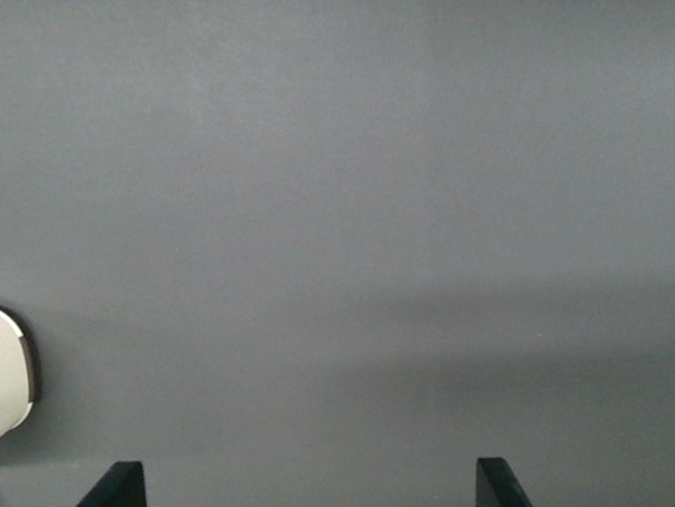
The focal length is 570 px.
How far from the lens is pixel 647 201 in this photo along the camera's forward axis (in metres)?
0.54

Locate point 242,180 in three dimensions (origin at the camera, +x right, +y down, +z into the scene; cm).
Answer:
(-9.0, -6.8, 54.2)

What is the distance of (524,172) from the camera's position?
537 millimetres

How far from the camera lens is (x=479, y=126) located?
53.0cm

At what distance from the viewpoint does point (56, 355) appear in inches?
22.62

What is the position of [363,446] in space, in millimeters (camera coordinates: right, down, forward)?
(28, 202, 586)

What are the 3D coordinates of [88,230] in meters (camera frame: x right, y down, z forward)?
(-0.240, -0.021, 0.553)

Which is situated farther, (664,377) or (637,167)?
(664,377)

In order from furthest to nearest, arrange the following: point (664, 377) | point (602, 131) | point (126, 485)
point (664, 377), point (602, 131), point (126, 485)

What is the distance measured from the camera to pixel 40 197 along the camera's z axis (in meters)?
0.55

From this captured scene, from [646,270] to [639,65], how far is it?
193 millimetres

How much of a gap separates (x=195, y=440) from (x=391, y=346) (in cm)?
22.9

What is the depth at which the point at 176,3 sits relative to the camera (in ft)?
1.70

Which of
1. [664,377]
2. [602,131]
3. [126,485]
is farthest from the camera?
[664,377]

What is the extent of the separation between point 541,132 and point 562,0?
0.12 meters

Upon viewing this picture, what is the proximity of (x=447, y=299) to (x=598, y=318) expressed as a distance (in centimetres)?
15.4

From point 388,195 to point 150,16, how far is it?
0.880ft

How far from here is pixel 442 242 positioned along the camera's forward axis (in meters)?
0.55

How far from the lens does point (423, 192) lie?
54.1 cm

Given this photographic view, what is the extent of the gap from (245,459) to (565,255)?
38.8 centimetres

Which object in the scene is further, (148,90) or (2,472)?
(2,472)

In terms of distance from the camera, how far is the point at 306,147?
1.760 ft
